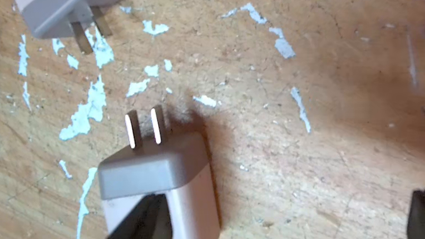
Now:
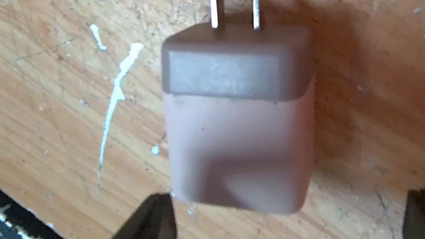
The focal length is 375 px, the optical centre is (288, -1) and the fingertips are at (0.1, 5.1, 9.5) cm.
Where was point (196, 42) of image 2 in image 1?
[119, 160]
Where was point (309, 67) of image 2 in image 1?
[200, 160]
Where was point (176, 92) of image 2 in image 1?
[108, 198]
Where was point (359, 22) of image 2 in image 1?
[233, 121]
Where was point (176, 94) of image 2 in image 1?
[109, 199]
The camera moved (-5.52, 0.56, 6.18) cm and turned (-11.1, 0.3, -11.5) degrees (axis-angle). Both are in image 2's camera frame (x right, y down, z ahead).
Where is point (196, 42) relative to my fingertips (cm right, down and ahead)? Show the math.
Match in image 1: (119, 160)
Lens distortion: small
Corrected for the turn = (119, 160) rotated by (11.1, -0.3, 11.5) degrees = (105, 46)
Shift in x = 105 − 196 = -91 px
Pixels from centre = 105 − 288 = -183 px
Depth = (focal length × move right − pixels from centre × move ahead) / shift = (375 × (-5.52) − (-183) × 6.18) / (-91) = (-2070 − (-1130.94)) / (-91) = -939.06 / (-91) = 10.3 cm
Right of the camera = (x − centre x) × depth / focal length = (196 − 288) × 10.3 / 375 = -2.5 cm
Down from the camera = (y − centre y) × depth / focal length = (42 − (-1)) × 10.3 / 375 = 1.2 cm
From the fingertips = (right, down, depth) − fingertips = (-2.5, 1.2, 10.3) − (0.1, 5.1, 9.5) = (-2.6, -3.9, 0.8) cm
Would the fingertips close on that exact spot? no
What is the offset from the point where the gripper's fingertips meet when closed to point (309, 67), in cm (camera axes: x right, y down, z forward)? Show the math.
Match in image 1: (200, 160)
Lens distortion: small
Corrected for the turn = (200, 160) rotated by (11.1, -0.3, 11.5) degrees = (181, 61)
Shift in x = 181 − 309 = -128 px
Pixels from centre = 181 − 288 = -107 px
Depth = (focal length × move right − pixels from centre × move ahead) / shift = (375 × (-5.52) − (-107) × 6.18) / (-128) = (-2070 − (-661.26)) / (-128) = -1408.74 / (-128) = 11.0 cm
Right of the camera = (x − centre x) × depth / focal length = (309 − 288) × 11.0 / 375 = 0.6 cm
Down from the camera = (y − centre y) × depth / focal length = (67 − (-1)) × 11.0 / 375 = 2.0 cm
From the fingertips = (right, down, depth) − fingertips = (0.6, 2.0, 11.0) − (0.1, 5.1, 9.5) = (0.5, -3.1, 1.5) cm
Would the fingertips close on that exact spot? no
